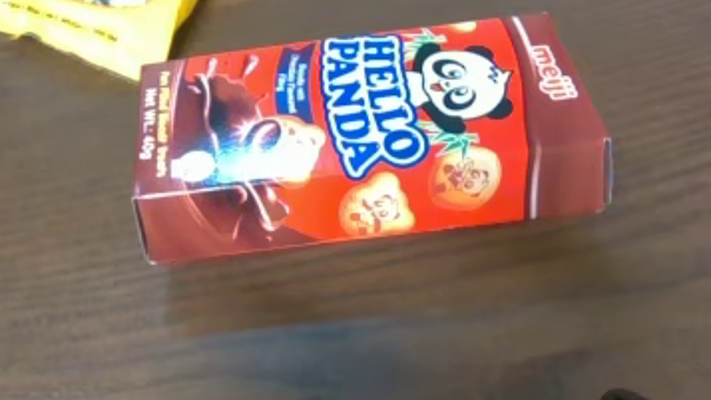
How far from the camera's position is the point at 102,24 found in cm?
26.2

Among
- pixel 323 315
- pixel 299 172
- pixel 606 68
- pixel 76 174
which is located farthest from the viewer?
pixel 606 68

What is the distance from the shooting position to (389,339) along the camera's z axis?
0.204 meters

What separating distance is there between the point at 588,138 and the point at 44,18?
0.222m

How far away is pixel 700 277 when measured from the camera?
0.215 meters

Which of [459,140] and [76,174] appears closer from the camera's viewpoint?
[459,140]

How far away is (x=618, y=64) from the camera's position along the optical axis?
0.266m

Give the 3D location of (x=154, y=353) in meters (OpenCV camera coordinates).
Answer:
(-0.065, 0.049, 0.200)

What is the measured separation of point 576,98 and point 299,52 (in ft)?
0.286

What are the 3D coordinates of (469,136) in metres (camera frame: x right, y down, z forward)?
(0.032, -0.019, 0.195)

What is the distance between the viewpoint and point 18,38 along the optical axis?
0.283 meters

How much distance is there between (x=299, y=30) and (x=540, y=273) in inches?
5.62

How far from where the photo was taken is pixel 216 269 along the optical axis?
0.217 m

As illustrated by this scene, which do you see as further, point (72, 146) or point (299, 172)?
point (72, 146)

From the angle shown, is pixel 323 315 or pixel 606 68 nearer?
pixel 323 315

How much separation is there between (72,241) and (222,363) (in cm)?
7.5

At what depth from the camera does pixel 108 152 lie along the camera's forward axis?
0.806 feet

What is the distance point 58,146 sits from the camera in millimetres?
248

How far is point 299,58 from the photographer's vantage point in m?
0.214

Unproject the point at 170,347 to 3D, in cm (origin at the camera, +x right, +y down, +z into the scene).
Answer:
(-6.0, 4.8, 20.2)

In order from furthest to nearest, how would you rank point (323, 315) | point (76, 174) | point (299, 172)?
point (76, 174)
point (323, 315)
point (299, 172)

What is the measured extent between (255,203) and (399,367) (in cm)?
6.6

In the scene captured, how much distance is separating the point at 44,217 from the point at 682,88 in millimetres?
243
